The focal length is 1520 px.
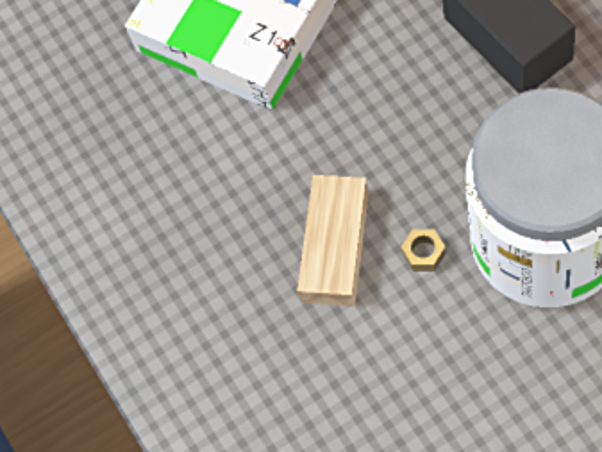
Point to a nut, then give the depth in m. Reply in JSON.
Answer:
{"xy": [424, 238], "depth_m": 0.776}

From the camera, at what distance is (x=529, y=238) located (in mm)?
685

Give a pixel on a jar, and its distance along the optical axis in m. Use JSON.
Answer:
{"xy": [549, 197], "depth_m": 0.677}

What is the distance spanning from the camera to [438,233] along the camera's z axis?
2.569ft

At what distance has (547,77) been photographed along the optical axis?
0.81m

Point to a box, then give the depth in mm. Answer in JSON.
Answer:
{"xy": [508, 20], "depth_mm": 785}

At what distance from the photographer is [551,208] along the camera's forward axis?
26.58 inches

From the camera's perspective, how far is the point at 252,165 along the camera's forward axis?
81.3 cm

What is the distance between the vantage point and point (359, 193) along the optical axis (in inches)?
30.68

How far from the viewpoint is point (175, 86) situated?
0.84 metres
